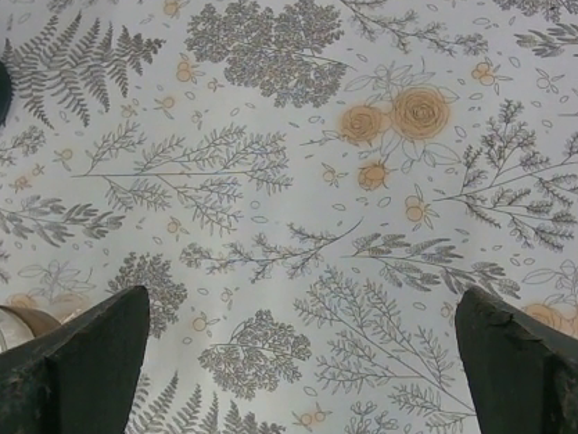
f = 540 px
(1) I'd like to know the distance between the spot at pixel <312, 20> and the spot at pixel <546, 183>. Measure in inches. A rough figure will do.
Solution: 8
(2) dist the spot at pixel <283, 119> to the spot at pixel <268, 363>? Measure in inches. A rough figure will do.
Solution: 7
(3) Of the two, the spot at pixel <546, 183> and the spot at pixel <24, 107>, which one is farther back?
Solution: spot at pixel <24, 107>
(4) what is distance of the spot at pixel <312, 20> to the camera
Measure in inches. A rough figure will do.
Solution: 16
(5) What distance separates the spot at pixel <365, 162> from the spot at pixel <24, 107>? Measure in inches. A rough figure will do.
Solution: 11
(6) Give the depth of the spot at pixel <365, 162> relative to the camera. Measure in inches. A rough figure will do.
Solution: 15
